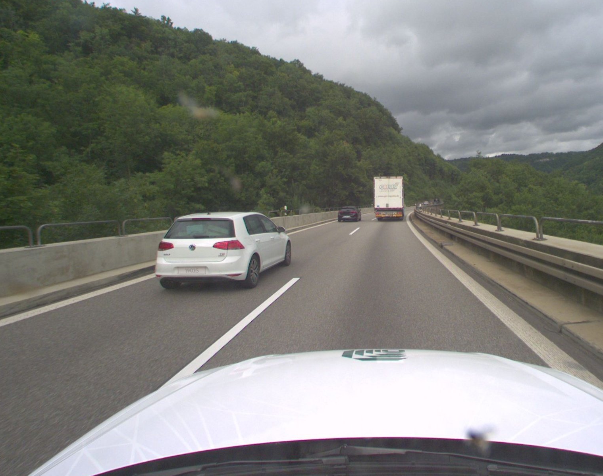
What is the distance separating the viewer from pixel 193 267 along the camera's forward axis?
6022mm

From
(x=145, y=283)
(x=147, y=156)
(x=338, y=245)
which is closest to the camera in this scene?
(x=145, y=283)

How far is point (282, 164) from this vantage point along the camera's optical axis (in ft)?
206

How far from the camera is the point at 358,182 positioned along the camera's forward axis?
2871 inches

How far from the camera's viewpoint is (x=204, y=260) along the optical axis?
607 centimetres

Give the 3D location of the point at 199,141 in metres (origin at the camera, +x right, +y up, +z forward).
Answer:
(-14.99, 14.63, 61.18)

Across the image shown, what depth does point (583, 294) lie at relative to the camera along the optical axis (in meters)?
4.57

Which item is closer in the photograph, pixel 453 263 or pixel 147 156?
pixel 453 263

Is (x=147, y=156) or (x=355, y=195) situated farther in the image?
(x=355, y=195)

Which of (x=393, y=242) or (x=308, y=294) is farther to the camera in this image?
(x=393, y=242)

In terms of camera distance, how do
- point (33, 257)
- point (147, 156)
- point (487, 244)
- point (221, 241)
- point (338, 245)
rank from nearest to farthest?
point (221, 241) < point (33, 257) < point (487, 244) < point (338, 245) < point (147, 156)

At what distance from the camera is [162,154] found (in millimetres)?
55905

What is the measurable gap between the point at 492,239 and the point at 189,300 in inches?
243

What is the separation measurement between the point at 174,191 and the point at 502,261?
47.3 metres

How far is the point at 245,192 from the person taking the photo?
5789 cm

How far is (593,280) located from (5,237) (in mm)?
13607

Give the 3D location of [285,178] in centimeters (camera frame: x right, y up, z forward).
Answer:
(-223, 941, 6225)

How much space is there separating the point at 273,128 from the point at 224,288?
64.3 metres

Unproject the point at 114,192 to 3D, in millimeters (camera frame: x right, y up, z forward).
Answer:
(-6585, 1705, 15240)

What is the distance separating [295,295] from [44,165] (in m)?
51.6

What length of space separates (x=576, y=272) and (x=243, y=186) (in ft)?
207

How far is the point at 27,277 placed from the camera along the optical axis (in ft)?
25.4

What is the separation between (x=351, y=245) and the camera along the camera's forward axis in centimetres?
1459
